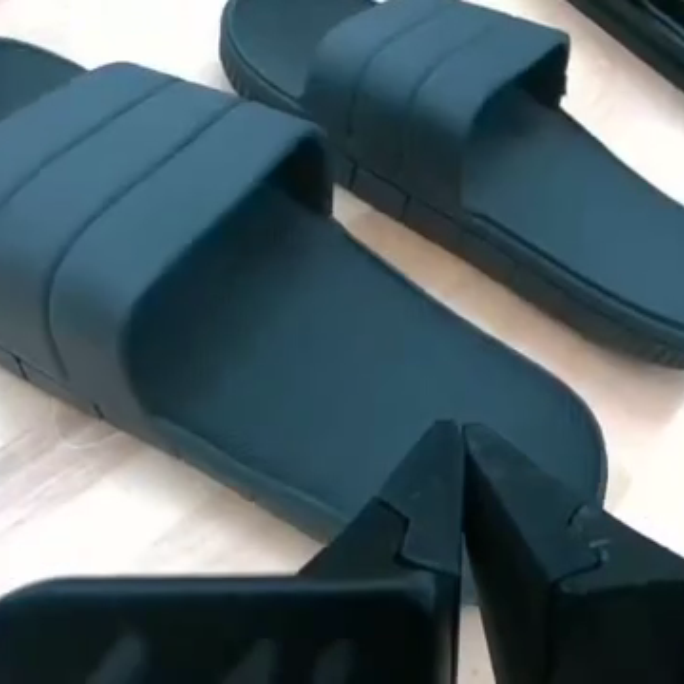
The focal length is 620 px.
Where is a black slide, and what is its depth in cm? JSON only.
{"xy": [94, 202], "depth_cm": 14.1}
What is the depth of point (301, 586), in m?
0.036
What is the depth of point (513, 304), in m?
0.242
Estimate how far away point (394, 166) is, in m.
0.221
